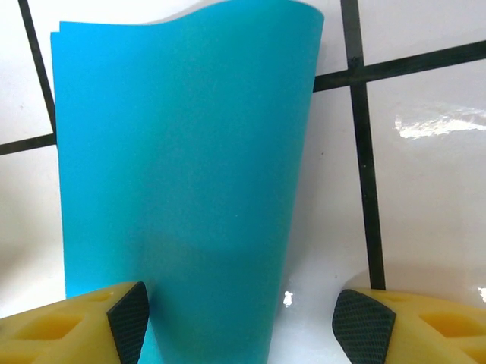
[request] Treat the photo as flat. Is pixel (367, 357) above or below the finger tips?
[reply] below
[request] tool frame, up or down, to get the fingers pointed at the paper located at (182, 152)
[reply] up
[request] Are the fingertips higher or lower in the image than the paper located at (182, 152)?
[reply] lower
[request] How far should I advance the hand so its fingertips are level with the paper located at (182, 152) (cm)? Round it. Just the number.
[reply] 1
